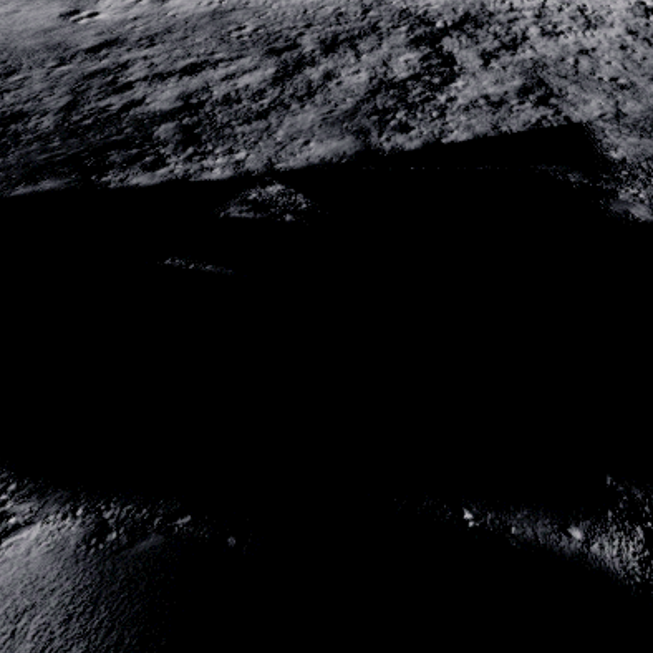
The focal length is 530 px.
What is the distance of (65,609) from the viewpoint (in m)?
1.48

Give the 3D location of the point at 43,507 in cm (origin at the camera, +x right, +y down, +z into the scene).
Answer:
(-87, 55, 177)

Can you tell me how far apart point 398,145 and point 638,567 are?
24.9ft

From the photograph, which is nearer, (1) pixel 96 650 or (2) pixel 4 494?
(1) pixel 96 650

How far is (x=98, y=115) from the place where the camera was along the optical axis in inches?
383

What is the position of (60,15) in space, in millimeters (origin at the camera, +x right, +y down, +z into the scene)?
(-7052, -8341, 13901)

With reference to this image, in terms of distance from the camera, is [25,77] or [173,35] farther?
[173,35]

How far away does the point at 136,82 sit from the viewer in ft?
35.5

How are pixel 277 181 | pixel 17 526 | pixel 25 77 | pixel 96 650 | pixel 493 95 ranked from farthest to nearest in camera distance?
pixel 25 77
pixel 493 95
pixel 277 181
pixel 17 526
pixel 96 650

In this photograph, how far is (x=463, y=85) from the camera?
35.1 ft

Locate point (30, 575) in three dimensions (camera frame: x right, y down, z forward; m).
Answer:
(-0.79, 0.66, 1.56)

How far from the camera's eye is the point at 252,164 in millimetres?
7744

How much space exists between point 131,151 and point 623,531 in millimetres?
8148

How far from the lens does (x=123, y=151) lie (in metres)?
8.07

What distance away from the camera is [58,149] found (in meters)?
8.32

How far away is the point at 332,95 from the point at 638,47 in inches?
354

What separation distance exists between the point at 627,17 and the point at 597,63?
557cm

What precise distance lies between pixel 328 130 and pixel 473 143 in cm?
243

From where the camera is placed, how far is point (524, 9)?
15.4m

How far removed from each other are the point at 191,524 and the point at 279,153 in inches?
282

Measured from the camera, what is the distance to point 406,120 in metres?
9.14

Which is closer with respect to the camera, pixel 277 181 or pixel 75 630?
pixel 75 630

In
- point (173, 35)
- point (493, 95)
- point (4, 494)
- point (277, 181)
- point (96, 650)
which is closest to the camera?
point (96, 650)
